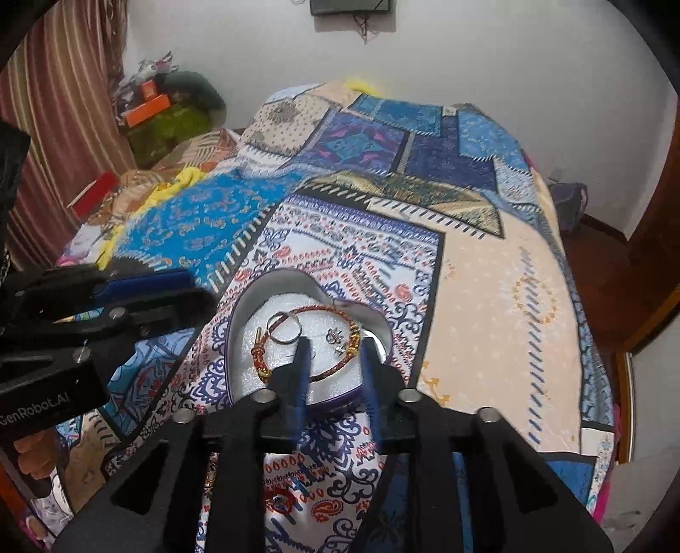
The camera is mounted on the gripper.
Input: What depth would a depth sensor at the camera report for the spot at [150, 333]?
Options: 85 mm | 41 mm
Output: 85 mm
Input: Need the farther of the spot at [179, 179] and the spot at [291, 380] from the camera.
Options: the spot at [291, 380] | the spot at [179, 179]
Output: the spot at [179, 179]
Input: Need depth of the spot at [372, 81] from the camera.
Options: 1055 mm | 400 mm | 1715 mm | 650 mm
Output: 1055 mm
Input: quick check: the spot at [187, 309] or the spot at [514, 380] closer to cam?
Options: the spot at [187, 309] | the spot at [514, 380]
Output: the spot at [187, 309]
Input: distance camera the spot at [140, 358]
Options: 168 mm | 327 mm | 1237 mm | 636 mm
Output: 168 mm
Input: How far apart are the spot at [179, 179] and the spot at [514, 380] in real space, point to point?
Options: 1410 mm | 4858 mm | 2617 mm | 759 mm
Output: 759 mm
